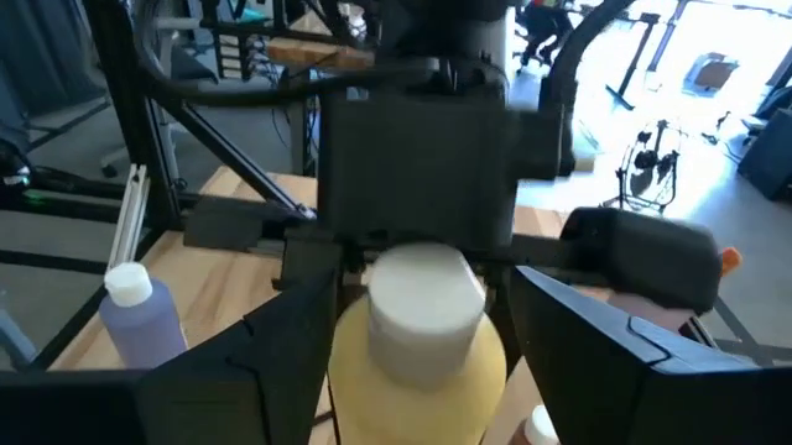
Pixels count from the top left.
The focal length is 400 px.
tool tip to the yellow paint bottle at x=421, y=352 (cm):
2.2
